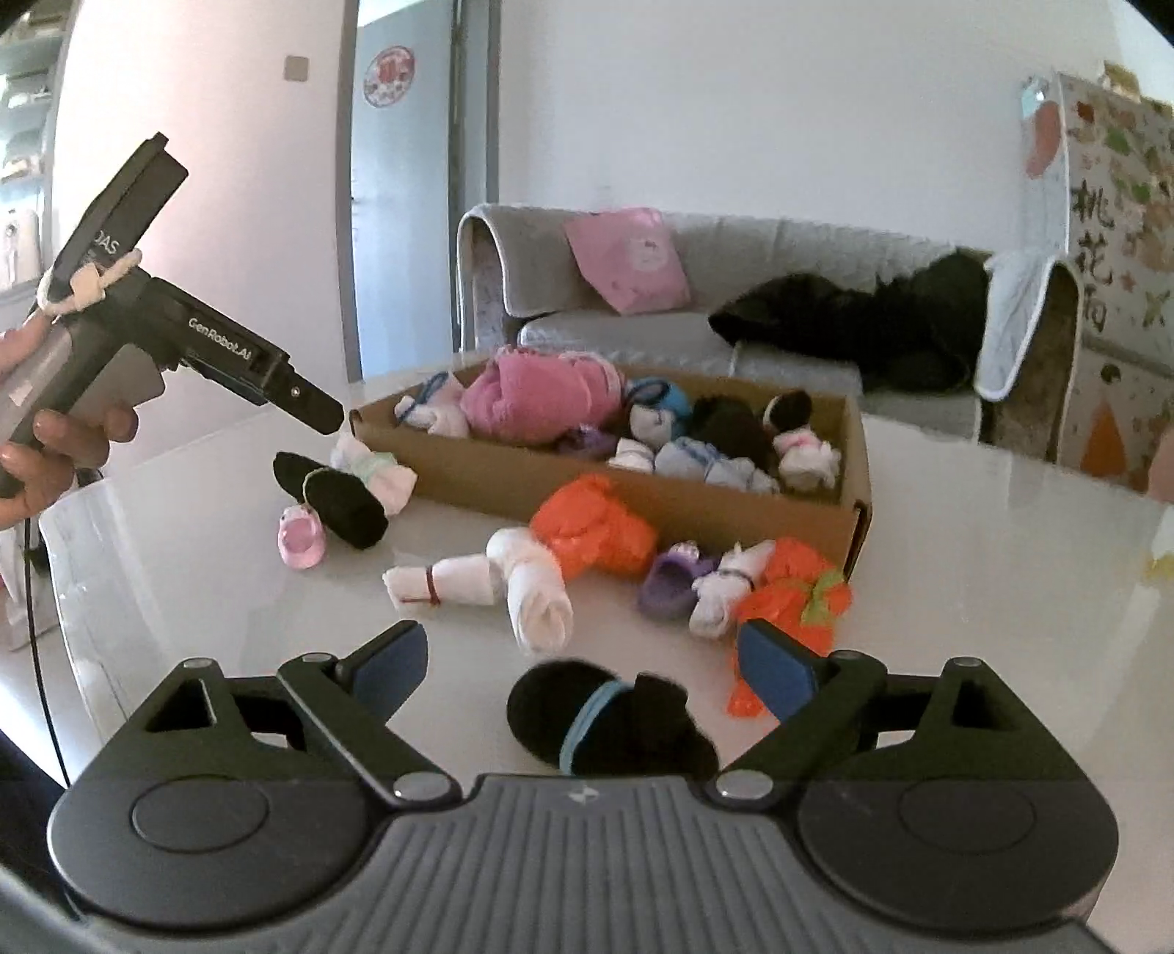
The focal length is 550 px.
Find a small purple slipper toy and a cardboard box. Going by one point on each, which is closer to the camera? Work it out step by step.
Small purple slipper toy: at (666, 594), depth ≈ 23.2 cm
Cardboard box: at (507, 481), depth ≈ 30.2 cm
Comparison: 23.2 < 30.2
Answer: small purple slipper toy
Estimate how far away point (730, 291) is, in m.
1.63
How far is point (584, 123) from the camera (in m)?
1.74
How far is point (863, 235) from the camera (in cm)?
138.7
